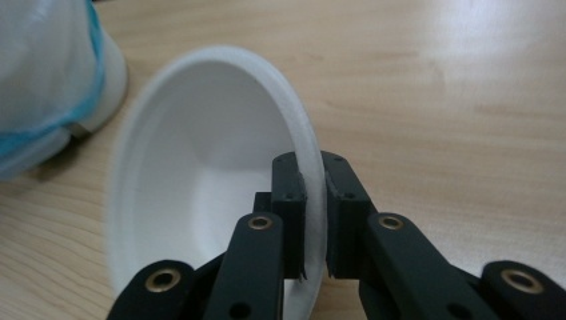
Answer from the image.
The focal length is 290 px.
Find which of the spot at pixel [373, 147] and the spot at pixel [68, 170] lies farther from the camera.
spot at pixel [68, 170]
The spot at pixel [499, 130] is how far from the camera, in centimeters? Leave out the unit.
15.7
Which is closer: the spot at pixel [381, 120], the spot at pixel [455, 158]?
spot at pixel [455, 158]
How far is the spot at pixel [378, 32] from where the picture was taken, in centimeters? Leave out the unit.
23.9
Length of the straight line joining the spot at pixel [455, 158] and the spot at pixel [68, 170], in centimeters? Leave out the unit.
30.4
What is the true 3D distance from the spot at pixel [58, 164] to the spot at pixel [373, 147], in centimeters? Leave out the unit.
28.1
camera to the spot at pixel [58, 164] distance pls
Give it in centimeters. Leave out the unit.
26.9
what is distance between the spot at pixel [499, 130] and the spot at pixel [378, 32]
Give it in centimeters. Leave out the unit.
12.7
